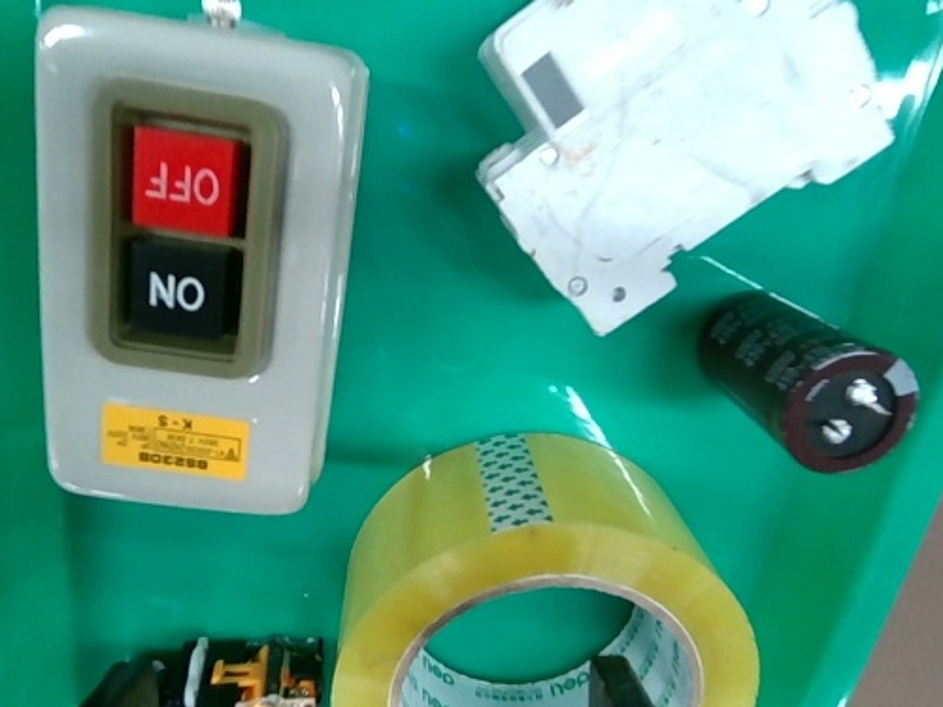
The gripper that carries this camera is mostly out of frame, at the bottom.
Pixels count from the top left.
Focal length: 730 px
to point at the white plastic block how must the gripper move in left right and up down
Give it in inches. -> right: 2.5 inches and up: 4.8 inches
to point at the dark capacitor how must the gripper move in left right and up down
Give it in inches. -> right: 3.7 inches and up: 2.6 inches
